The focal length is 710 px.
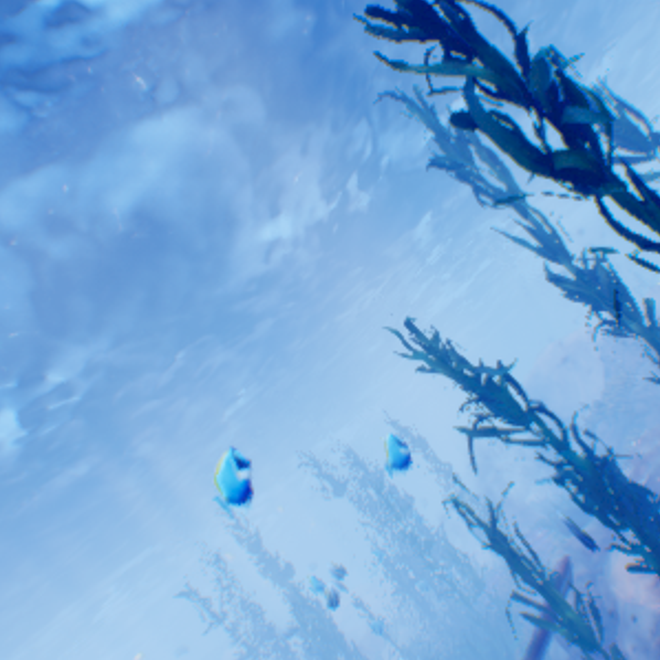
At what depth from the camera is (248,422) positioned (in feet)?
116

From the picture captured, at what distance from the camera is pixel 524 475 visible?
143 feet

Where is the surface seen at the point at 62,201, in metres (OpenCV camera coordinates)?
(-4.78, -2.35, 13.22)

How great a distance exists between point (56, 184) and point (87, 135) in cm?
109

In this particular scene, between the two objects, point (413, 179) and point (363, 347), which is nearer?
point (413, 179)

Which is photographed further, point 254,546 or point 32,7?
point 254,546

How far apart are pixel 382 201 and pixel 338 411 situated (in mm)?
28726

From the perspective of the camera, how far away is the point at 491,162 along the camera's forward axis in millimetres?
9014

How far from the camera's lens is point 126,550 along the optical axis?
3792 cm

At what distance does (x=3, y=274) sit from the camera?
13699mm

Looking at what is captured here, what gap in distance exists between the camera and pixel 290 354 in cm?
3119

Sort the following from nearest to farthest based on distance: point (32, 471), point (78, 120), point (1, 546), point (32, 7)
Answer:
point (32, 7) < point (78, 120) < point (32, 471) < point (1, 546)

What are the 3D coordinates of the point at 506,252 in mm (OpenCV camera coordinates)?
(13030, -5678, 50385)

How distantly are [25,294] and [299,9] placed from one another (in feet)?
25.6

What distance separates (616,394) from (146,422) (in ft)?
52.3

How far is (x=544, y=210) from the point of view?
158 ft

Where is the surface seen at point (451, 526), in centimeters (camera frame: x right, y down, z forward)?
(1246, 1961, 7059)

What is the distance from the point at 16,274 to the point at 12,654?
30959 mm

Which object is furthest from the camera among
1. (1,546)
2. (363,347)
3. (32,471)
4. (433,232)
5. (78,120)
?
(363,347)

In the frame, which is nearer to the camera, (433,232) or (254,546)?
(254,546)

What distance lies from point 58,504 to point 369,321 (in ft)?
57.3

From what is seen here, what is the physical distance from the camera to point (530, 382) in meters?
34.0

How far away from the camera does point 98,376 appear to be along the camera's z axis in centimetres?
1977
